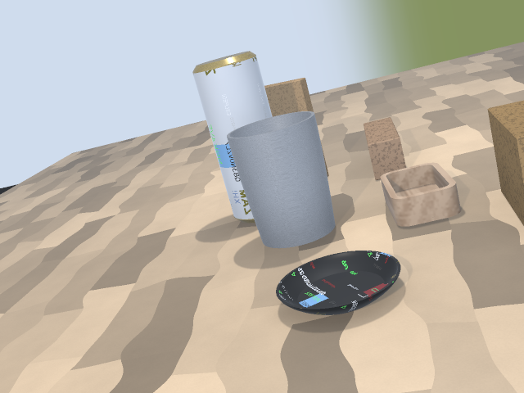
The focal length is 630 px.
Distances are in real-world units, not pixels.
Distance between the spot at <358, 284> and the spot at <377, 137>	22.8 centimetres
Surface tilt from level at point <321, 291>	0 deg
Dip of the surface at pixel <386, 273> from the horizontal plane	37 deg
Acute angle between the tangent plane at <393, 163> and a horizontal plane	90 deg
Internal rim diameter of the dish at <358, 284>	6.7 centimetres
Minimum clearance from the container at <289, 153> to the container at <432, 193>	4.0 centimetres
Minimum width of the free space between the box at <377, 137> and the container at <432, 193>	5.2 centimetres
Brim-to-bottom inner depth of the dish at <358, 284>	0.8 centimetres
